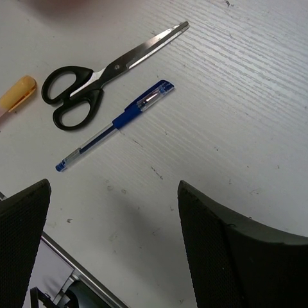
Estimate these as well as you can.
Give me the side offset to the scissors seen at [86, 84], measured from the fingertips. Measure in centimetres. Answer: Left by 3.1cm.
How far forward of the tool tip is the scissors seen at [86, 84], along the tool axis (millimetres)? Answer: Approximately 130mm.
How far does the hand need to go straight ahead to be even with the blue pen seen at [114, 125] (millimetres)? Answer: Approximately 95mm.
